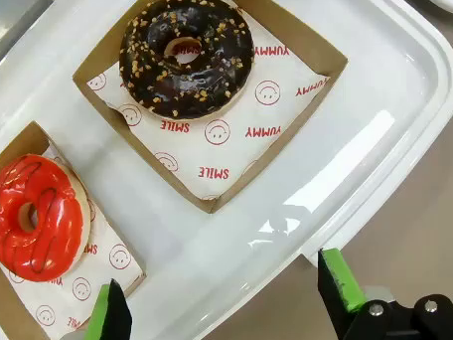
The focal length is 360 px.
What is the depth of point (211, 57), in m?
0.224
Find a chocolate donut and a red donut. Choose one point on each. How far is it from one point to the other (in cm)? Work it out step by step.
Chocolate donut: pixel (178, 90), depth ≈ 22.8 cm
Red donut: pixel (39, 254), depth ≈ 23.8 cm
Offset in the image plane ≈ 15.0 cm
Depth offset = 23.8 - 22.8 = 1.0 cm
Straight-line distance = √(offset in the image plane² + depth offset²) = √(15.0² + 1.0²) = 15.0 cm
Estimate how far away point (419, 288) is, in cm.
20.7
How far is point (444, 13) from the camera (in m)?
0.224
